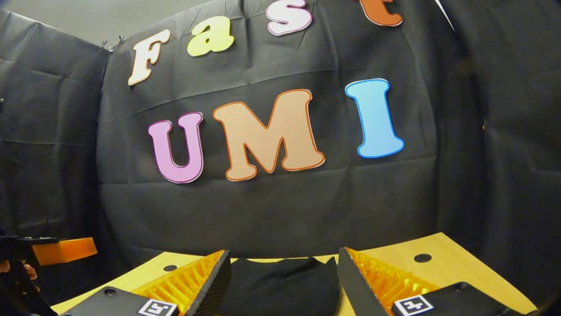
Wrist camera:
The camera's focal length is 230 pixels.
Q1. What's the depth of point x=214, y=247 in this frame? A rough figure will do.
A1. 79 cm

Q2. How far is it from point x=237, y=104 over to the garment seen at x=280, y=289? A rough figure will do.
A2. 67 cm

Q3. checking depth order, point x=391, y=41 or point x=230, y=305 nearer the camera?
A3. point x=230, y=305

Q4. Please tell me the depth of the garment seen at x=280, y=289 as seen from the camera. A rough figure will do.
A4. 45 cm

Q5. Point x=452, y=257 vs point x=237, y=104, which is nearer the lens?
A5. point x=452, y=257

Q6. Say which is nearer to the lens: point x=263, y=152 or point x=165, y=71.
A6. point x=263, y=152

